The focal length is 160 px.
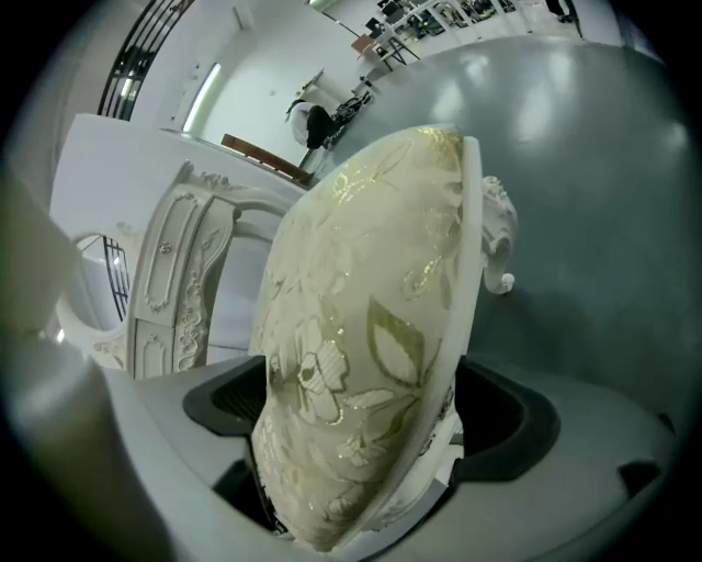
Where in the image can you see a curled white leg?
(500, 236)

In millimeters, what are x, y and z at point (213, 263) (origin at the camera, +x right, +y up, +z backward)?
(-415, 46, -402)

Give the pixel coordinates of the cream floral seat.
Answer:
(362, 276)

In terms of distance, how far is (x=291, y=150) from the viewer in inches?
107.74

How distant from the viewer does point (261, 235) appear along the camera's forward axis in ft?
2.63

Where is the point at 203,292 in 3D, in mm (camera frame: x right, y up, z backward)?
(-443, -38, -389)

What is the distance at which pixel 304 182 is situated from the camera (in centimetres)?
218.4

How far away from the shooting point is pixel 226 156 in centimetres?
65.5

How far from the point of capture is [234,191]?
439 mm

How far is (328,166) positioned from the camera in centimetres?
178.8

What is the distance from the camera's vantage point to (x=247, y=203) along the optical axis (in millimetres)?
468

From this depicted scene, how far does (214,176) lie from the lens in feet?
1.29
